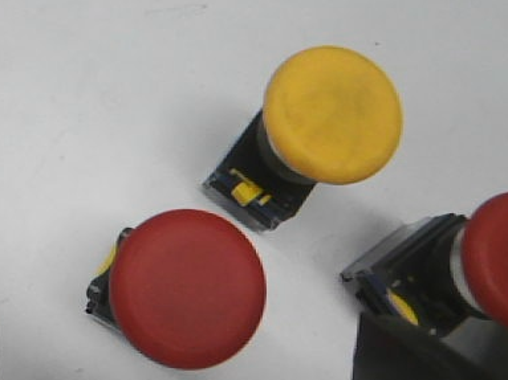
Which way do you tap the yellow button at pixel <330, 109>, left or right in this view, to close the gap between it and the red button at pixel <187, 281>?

left

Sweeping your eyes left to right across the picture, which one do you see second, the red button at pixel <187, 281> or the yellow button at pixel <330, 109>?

the yellow button

